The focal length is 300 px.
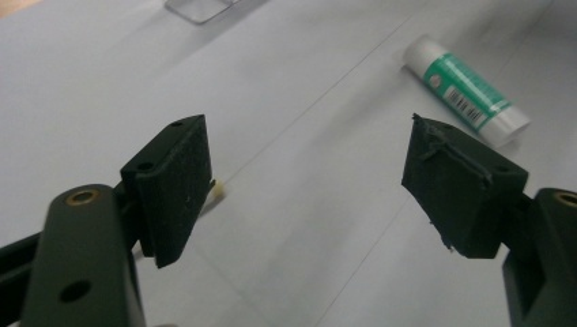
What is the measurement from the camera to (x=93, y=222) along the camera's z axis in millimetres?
64

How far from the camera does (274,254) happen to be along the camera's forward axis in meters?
0.164

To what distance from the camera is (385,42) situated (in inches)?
10.17

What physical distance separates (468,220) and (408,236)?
96 mm

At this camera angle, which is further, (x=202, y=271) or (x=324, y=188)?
(x=324, y=188)

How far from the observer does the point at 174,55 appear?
0.253 metres

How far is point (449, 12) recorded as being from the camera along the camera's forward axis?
0.281m

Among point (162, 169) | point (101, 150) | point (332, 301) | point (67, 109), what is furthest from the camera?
point (67, 109)

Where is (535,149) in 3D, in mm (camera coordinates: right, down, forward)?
(167, -10, 198)

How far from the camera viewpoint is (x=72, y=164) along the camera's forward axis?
19.6 cm

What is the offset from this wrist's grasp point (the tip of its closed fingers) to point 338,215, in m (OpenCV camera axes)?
(0.025, 0.036, 0.068)

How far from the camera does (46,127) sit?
0.213 metres

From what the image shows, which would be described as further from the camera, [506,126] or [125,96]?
[125,96]

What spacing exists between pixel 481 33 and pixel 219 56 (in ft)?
0.766

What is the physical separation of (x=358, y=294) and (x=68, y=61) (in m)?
0.289

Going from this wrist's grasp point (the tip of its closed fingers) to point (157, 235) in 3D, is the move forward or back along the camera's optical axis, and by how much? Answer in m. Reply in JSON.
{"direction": "back", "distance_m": 0.029}

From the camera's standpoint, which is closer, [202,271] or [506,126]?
[202,271]

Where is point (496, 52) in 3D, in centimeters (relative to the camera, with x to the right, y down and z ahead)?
(17.7, -9.5, 25.0)

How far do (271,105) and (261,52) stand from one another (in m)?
0.061

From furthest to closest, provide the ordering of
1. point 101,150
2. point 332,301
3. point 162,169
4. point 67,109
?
point 67,109
point 101,150
point 332,301
point 162,169

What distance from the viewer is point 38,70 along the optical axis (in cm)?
24.5

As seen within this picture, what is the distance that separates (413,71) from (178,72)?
191 millimetres

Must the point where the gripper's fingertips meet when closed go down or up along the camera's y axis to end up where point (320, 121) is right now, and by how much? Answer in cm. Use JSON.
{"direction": "up", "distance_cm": 2.5}

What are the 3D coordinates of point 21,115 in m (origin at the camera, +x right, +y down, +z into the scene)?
(-0.200, -0.036, 0.219)

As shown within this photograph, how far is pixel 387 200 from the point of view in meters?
0.180

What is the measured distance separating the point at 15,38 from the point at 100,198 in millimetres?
307

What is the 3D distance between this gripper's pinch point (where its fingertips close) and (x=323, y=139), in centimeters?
10.0
